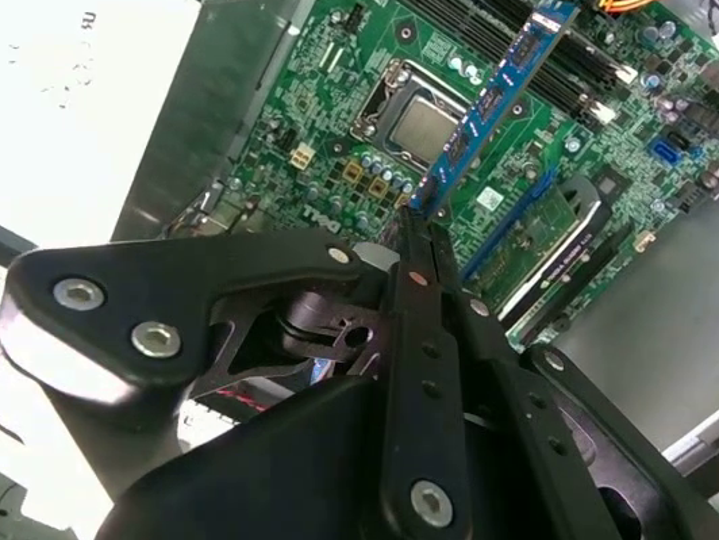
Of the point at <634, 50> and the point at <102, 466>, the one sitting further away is the point at <634, 50>.
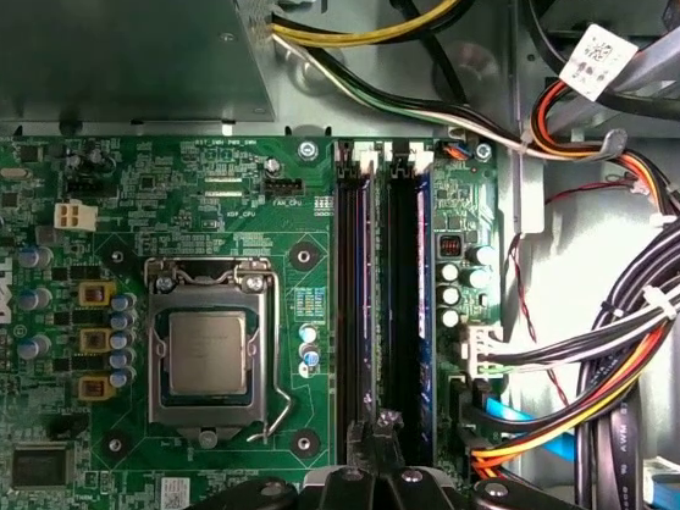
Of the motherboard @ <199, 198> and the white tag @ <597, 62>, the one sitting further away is the motherboard.
